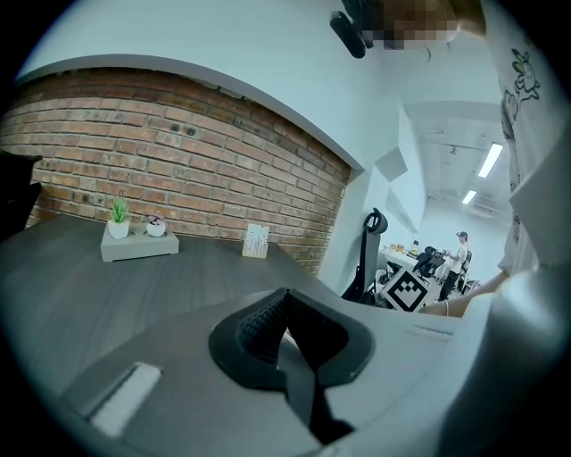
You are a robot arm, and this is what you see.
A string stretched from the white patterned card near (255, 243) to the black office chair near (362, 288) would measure 74.1 centimetres.
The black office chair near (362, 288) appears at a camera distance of 76.8 centimetres.
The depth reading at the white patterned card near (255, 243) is 55.4 centimetres.
